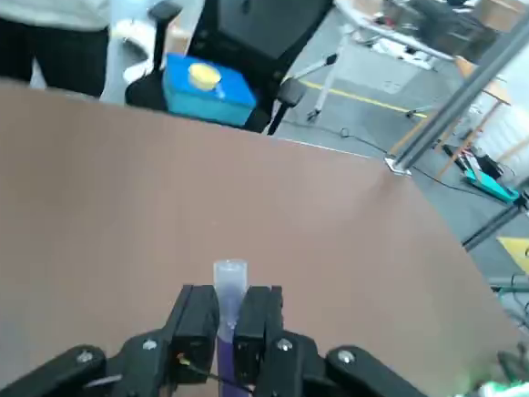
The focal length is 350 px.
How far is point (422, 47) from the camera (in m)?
2.31
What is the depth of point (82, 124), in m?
0.63
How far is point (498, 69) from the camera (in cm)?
76.8
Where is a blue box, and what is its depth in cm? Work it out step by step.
Position in the image: (227, 104)
Endpoints: (162, 80), (255, 101)
Size in the image = √((255 - 162)² + (101 - 80)²) = 95 px
Physical size ≈ 35.3 cm
Depth = focal length · physical size / size in the image = 350 · 35.3 / 95 = 130.1 cm
